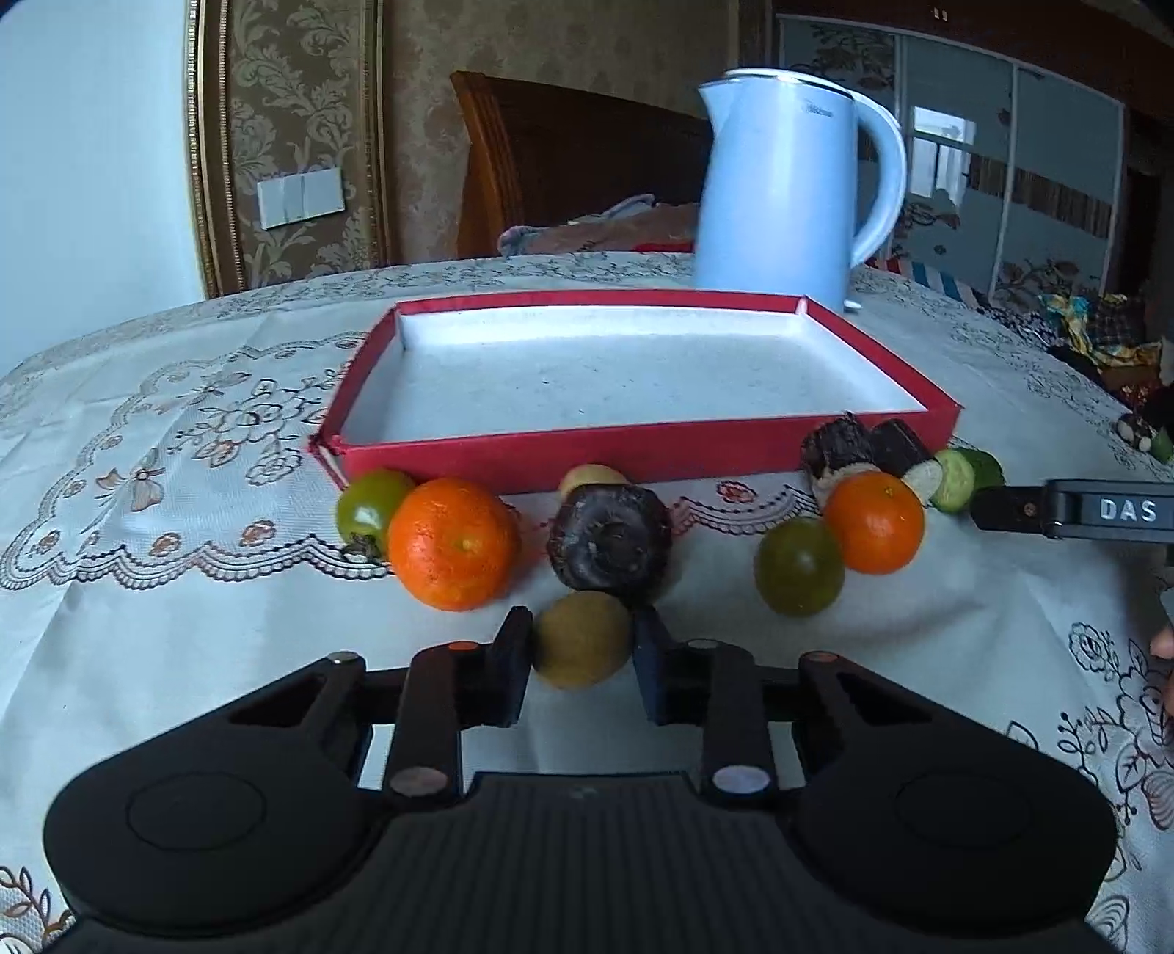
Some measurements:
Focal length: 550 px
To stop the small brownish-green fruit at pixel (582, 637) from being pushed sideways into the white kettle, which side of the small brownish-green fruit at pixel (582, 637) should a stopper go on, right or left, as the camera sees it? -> right
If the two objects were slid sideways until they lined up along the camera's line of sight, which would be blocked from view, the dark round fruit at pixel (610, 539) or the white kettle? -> the white kettle
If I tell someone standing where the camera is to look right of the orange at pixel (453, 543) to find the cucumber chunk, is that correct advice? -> yes
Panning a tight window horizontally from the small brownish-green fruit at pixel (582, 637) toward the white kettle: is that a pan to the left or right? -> right
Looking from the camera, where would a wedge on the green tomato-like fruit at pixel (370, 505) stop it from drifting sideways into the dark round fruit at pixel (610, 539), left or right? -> right
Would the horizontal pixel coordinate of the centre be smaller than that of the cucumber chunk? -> yes
